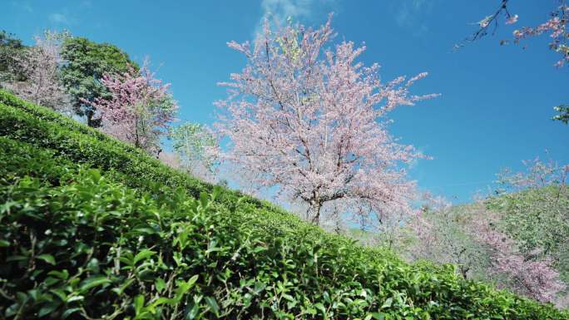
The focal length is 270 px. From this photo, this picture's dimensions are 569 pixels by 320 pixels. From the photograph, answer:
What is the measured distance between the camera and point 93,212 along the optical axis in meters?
1.53

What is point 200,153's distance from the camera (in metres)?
32.2

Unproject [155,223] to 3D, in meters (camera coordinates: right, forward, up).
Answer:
(-0.81, 1.72, -0.40)

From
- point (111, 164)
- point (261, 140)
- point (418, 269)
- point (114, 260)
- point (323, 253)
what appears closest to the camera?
point (114, 260)

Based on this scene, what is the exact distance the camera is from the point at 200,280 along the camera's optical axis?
1.77 meters

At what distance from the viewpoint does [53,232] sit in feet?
4.57

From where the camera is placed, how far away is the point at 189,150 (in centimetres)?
3222

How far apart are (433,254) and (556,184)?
9537 mm

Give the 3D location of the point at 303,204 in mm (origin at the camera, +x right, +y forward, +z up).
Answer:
(978, 14273, -2347)

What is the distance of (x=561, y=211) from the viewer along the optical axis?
1700cm

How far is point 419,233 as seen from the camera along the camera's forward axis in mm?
20984

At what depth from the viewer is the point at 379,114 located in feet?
40.1

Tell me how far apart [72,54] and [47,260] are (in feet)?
121

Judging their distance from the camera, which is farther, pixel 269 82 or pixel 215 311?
pixel 269 82

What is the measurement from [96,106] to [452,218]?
34650 mm

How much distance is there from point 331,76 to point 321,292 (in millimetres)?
11426

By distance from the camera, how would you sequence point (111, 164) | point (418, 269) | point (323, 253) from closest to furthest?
point (323, 253), point (418, 269), point (111, 164)

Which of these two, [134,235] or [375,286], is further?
[375,286]

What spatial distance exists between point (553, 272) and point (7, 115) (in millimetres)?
23552

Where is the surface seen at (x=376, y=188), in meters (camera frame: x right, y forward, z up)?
(3.94, 11.70, -1.21)

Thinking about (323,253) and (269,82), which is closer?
(323,253)

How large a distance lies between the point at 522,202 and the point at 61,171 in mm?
25371

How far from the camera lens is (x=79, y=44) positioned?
2983 cm
